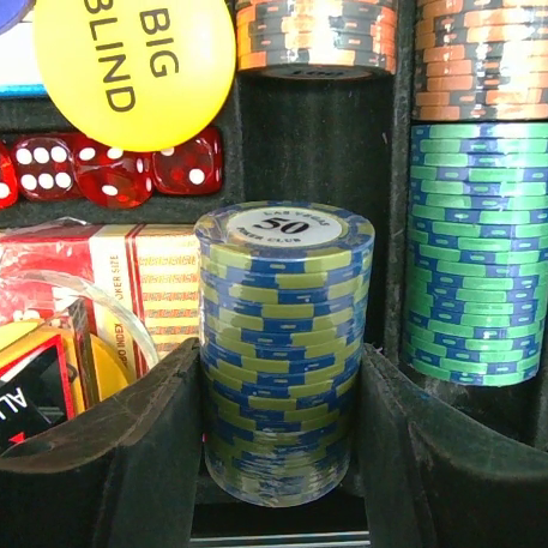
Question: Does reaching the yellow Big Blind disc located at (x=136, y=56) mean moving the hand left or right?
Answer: left

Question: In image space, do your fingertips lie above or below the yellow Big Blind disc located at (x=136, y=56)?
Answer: below

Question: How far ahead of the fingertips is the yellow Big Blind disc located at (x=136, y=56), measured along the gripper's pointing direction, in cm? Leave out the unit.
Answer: 4

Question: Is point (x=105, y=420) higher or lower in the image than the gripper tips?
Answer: lower

